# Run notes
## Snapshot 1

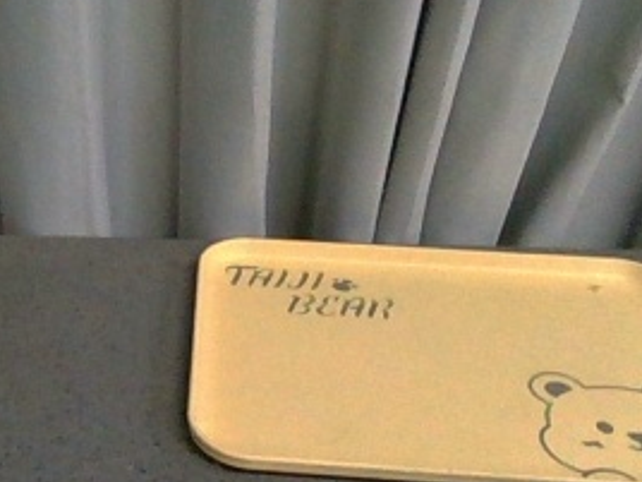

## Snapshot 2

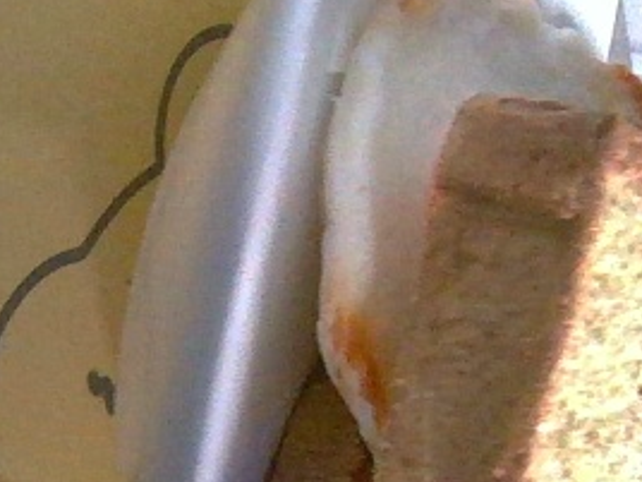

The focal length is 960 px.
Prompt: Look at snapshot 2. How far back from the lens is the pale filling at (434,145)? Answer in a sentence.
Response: The depth at the pale filling at (434,145) is 11.8 cm.

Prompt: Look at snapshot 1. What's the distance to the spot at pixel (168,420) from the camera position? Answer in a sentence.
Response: The photo places the spot at pixel (168,420) at a depth of 50.0 cm.

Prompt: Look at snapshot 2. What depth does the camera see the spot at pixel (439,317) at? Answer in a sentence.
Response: From the lens, the spot at pixel (439,317) is about 10.5 cm away.

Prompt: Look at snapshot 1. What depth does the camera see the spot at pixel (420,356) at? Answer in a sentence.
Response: The photo places the spot at pixel (420,356) at a depth of 58.4 cm.

